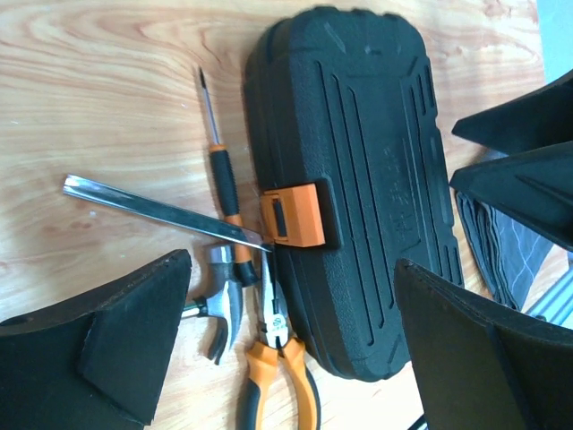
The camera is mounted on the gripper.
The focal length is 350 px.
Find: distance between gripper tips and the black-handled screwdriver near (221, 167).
3.9 inches
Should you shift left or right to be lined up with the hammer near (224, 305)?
left
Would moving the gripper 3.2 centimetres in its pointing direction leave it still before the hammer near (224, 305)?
no
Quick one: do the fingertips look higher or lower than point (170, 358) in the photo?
higher
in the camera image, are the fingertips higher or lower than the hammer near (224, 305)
higher
